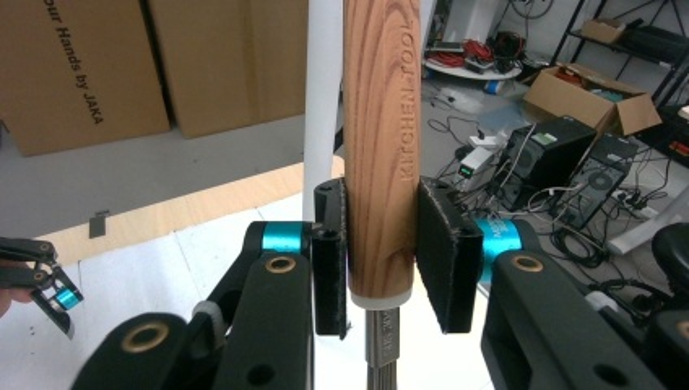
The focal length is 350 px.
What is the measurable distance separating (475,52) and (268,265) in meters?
2.914

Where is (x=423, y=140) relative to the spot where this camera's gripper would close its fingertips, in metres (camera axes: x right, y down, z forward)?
(0.455, -0.322, 1.954)

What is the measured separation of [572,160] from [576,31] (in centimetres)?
149.4

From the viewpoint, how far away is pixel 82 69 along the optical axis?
148.0cm

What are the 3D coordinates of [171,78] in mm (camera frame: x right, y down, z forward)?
(-781, -524, 1592)

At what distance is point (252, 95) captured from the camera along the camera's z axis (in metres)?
1.857

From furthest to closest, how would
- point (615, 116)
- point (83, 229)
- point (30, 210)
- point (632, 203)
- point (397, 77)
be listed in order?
1. point (615, 116)
2. point (632, 203)
3. point (30, 210)
4. point (83, 229)
5. point (397, 77)

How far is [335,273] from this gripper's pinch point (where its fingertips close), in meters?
0.038

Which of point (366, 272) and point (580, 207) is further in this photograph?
point (580, 207)

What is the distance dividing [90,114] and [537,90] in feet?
8.405

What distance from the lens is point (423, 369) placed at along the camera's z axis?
0.410 metres

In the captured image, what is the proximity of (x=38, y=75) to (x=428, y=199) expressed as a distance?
6.216 feet

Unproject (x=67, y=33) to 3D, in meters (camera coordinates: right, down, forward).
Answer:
(-1.091, -0.637, 1.384)

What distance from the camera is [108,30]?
56.86 inches

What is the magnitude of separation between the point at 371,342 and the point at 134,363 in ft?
0.241

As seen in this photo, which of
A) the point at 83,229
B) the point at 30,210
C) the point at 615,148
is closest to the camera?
the point at 83,229

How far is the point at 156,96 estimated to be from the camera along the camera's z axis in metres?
1.705

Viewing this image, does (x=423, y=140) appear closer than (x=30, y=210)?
No

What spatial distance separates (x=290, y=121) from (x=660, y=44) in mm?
2288

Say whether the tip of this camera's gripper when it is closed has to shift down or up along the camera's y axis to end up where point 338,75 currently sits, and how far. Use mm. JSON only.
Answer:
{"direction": "up", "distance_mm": 69}

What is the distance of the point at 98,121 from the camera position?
1.635 meters

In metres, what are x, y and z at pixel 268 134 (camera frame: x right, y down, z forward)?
(-0.407, -0.328, 1.921)

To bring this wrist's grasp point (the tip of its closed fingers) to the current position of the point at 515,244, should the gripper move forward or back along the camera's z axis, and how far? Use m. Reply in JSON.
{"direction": "back", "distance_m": 0.032}

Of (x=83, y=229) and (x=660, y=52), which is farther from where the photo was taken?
(x=660, y=52)

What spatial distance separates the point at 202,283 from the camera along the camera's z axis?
0.466 metres

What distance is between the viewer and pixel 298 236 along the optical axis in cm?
8.5

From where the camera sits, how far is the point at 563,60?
2757 millimetres
